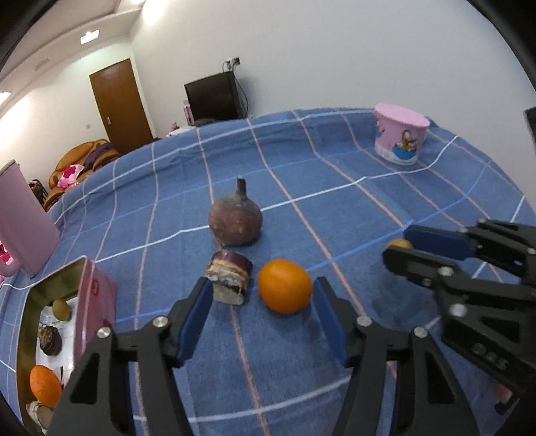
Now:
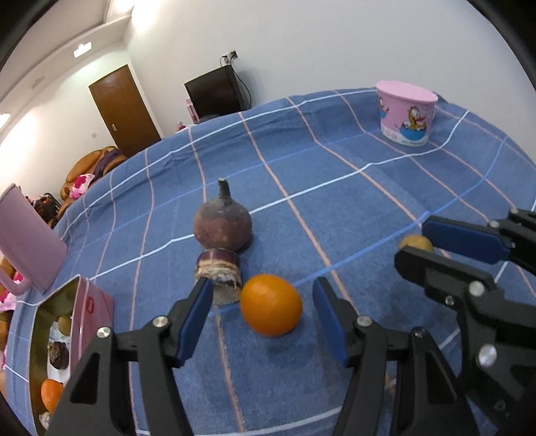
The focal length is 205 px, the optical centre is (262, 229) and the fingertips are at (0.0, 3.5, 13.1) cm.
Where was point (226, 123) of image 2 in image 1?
[234, 127]
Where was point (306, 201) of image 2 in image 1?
[308, 205]
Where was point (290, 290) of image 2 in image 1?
[302, 273]
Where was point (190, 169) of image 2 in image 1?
[197, 167]
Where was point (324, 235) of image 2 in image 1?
[325, 234]
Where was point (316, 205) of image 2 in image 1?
[317, 209]
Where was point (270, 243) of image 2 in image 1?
[277, 238]
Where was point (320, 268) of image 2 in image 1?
[322, 260]
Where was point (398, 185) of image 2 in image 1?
[388, 197]
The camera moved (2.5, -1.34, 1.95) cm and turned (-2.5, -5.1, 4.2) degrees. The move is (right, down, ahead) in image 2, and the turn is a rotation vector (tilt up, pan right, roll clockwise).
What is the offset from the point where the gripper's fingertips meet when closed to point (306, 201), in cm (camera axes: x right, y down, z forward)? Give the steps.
Match in image 1: (308, 205)
Lens distortion: small
Corrected for the turn = (308, 205) rotated by (2.5, 5.1, -4.2) degrees = (326, 191)
Parallax in x = 326 - 306 = 20 px
Pixels from centre = 326 - 262 = 64 px
Depth = (focal length · move right - pixels from centre · move ahead) / parallax = (205 · 2.5 - 64 · 1.95) / 20 = (512.5 - 124.8) / 20 = 387.7 / 20 = 19.4 cm
Right of the camera = (x - centre x) · depth / focal length = (306 - 262) · 19.4 / 205 = 4.2 cm
Down from the camera = (y - centre y) · depth / focal length = (201 - 229) · 19.4 / 205 = -2.6 cm
From the fingertips = (right, down, depth) - fingertips = (4.2, -2.6, 19.4) - (0.0, 3.5, 13.1) = (4.2, -6.1, 6.3) cm
Between the fingers? no
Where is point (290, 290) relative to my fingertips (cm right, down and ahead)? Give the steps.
Match in image 1: (302, 273)
Lens distortion: small
Corrected for the turn = (302, 273) rotated by (2.5, 5.1, -4.2) degrees = (324, 261)
Parallax in x = 324 - 290 = 34 px
Pixels from centre = 324 - 262 = 62 px
Depth = (focal length · move right - pixels from centre · move ahead) / parallax = (205 · 2.5 - 62 · 1.95) / 34 = (512.5 - 120.9) / 34 = 391.6 / 34 = 11.5 cm
Right of the camera ≈ 1.7 cm
Down from the camera ≈ 3.5 cm
From the fingertips = (right, down, depth) - fingertips = (1.7, 3.5, 11.5) - (0.0, 3.5, 13.1) = (1.7, 0.0, -1.6) cm
Between the fingers? yes
